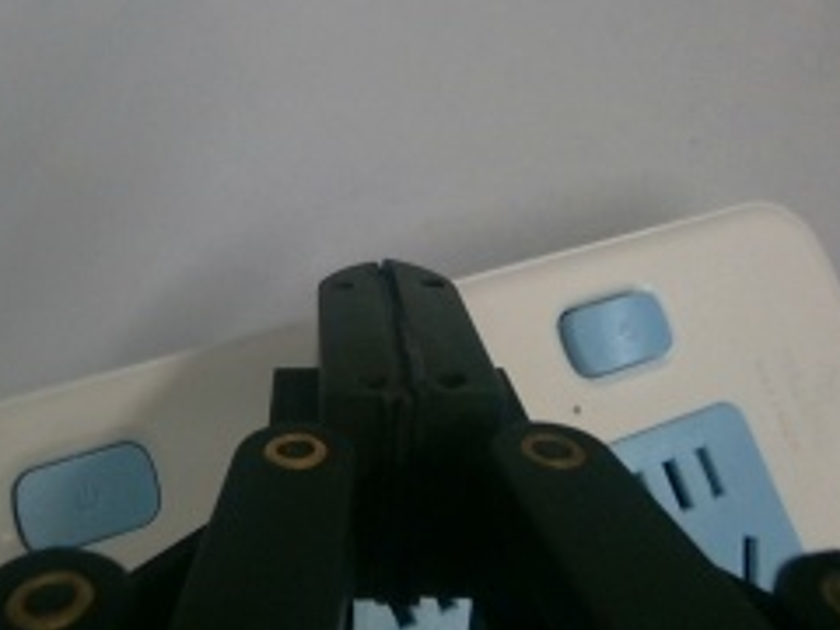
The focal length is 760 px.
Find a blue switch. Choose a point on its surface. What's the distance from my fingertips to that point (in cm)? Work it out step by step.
Where the fingertips would meet: at (376, 330), depth ≈ 11.4 cm
Blue switch: at (614, 330), depth ≈ 12.5 cm
Ahead = object depth - fingertip depth = 12.5 - 11.4 = 1.1 cm
Right of the fingertips ≈ 4.0 cm
Down from the fingertips ≈ 0.1 cm
Total distance = sqrt(ahead^2 + right^2 + down^2) = sqrt(1.1^2 + 4.0^2 + 0.1^2) = 4.1 cm
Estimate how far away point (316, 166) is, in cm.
15.5
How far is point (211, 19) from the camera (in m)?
0.159
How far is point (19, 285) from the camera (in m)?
0.136
